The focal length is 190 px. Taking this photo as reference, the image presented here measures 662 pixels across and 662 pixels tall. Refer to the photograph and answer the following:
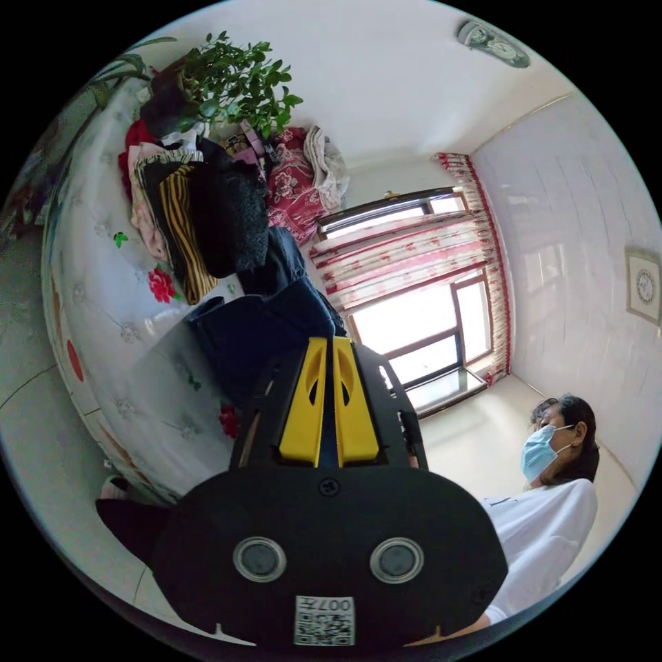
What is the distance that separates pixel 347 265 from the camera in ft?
8.88

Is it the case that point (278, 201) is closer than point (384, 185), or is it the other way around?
point (278, 201)

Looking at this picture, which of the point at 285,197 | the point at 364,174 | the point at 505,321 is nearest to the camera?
the point at 285,197

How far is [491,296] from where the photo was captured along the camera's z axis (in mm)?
2861

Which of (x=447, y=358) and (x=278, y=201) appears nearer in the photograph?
(x=278, y=201)

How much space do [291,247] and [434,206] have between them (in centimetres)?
305.4

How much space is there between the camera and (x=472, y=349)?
11.637 ft

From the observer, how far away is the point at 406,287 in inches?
112.74

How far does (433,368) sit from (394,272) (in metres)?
2.21

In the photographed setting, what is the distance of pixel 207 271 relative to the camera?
522 mm

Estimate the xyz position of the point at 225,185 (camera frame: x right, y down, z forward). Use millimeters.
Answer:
(-248, -349, 319)

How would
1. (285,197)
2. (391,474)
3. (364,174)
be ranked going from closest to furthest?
1. (391,474)
2. (285,197)
3. (364,174)

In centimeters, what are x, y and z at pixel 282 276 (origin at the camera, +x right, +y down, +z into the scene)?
(-27.3, -32.4, 97.6)

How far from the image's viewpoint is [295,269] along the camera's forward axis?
1032 mm

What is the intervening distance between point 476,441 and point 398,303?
2800mm

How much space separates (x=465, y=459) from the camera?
2.33 meters

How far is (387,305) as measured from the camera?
320.6 centimetres

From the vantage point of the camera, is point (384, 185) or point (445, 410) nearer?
point (384, 185)

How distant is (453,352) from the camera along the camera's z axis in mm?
3571

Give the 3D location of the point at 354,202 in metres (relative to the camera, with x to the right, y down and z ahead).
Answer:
(0.284, -1.894, 2.331)

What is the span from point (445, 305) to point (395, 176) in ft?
7.81

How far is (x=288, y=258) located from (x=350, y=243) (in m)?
1.94

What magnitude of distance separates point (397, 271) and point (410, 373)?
2.10 meters
